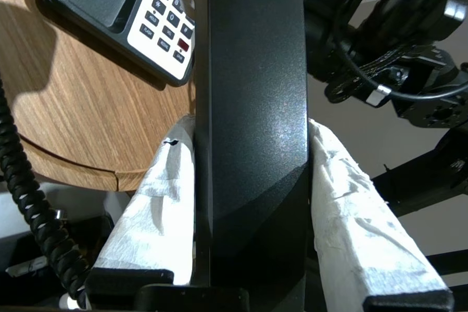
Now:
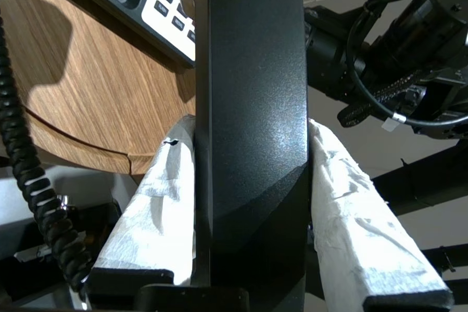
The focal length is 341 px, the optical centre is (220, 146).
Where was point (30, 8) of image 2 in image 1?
[19, 35]
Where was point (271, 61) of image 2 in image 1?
moved
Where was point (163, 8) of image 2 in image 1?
[149, 31]
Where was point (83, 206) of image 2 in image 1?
[76, 219]
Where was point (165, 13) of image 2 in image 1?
[150, 36]
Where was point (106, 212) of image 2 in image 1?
[99, 226]
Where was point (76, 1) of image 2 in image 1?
[64, 26]
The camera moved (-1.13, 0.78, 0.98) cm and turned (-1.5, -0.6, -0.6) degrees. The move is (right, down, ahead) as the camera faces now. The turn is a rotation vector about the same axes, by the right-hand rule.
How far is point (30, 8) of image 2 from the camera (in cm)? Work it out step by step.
Match in image 1: (19, 35)
Lens distortion: small
With the camera's turn undone = (19, 35) rotated by (1.5, 0.6, 0.6) degrees = (23, 24)
Parallax in y = 24 - 8 = 16 px
Pixels from centre = 24 - 146 = -122 px
Depth = (focal length * move down - pixels from centre * move ahead) / parallax = (341 * 0.78 - (-122) * 0.98) / 16 = (265.98 - (-119.56)) / 16 = 385.54 / 16 = 24.1 cm
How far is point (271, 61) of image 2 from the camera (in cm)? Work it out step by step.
Match in image 1: it moved, so can't triangulate
Depth by eye: about 9.6 cm
